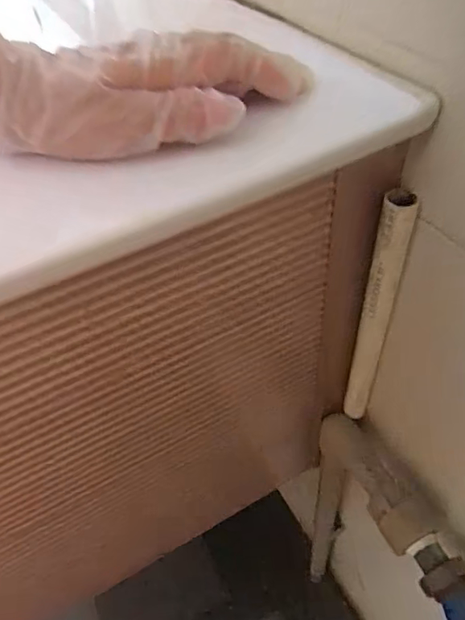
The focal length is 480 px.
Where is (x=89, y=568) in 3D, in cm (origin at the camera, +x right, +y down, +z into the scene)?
(-13.9, 25.2, 47.1)

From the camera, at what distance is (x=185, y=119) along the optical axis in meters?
0.217

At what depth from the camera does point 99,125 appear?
0.212 m

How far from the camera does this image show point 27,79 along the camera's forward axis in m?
0.211

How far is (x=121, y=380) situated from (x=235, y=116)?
0.954 ft

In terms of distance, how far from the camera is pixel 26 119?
215mm

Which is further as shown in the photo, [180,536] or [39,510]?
[180,536]

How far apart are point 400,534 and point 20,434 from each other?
0.328 m

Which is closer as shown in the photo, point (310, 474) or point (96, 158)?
point (96, 158)

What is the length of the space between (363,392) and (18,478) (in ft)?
1.036

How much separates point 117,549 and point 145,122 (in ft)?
1.379

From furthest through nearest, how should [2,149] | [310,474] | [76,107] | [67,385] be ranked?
[310,474] → [67,385] → [2,149] → [76,107]

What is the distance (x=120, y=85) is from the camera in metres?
0.212

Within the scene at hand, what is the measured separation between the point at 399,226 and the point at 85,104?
0.604 ft

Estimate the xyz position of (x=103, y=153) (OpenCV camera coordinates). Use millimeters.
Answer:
(-60, -73, 225)

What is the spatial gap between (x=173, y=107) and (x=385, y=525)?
347 millimetres

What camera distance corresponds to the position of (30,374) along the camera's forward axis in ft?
1.357

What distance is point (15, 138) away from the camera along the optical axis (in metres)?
0.226

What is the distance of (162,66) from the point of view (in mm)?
217

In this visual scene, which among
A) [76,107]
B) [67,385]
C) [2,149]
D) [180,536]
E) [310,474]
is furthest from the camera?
[310,474]

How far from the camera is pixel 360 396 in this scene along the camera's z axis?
1.388 ft

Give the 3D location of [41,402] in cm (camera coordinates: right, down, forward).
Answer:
(-16.8, 8.1, 42.4)

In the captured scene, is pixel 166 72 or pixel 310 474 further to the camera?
pixel 310 474
